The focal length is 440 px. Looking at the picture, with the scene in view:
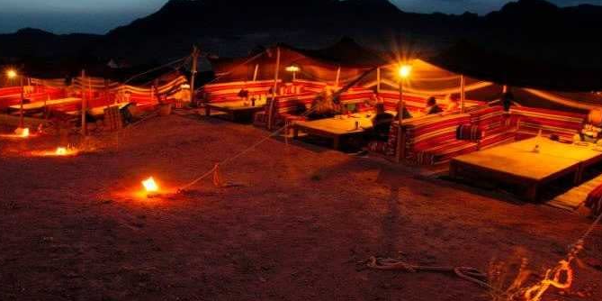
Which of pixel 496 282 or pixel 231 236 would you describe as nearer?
pixel 496 282

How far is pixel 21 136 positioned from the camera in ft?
47.9

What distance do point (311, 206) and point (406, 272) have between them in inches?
106

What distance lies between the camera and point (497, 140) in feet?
43.4

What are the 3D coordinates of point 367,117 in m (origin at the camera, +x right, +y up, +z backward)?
(2.20, 1.10, -14.96)

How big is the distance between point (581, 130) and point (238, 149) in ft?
29.9

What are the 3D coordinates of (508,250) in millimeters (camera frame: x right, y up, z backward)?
(2910, -1396, -6459)

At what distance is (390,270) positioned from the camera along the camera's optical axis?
5.70 metres

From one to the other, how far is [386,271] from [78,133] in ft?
43.0

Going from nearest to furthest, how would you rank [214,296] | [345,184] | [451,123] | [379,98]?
[214,296], [345,184], [451,123], [379,98]

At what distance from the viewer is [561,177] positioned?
1023 cm

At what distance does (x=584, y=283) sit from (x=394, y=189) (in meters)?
4.07

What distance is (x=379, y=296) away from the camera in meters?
5.07

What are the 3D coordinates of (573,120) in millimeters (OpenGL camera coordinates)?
(7419, 831, -12580)

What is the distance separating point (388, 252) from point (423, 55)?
18.7 feet

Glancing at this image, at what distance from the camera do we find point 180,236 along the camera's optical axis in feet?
21.2

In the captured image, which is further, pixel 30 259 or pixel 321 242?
pixel 321 242

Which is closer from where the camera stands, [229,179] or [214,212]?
[214,212]

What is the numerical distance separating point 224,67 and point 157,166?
23.8 feet

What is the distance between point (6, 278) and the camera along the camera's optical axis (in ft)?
16.1

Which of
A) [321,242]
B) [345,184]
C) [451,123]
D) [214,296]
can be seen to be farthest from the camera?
[451,123]

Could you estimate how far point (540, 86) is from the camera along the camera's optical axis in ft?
26.9

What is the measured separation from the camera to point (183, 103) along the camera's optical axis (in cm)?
2075
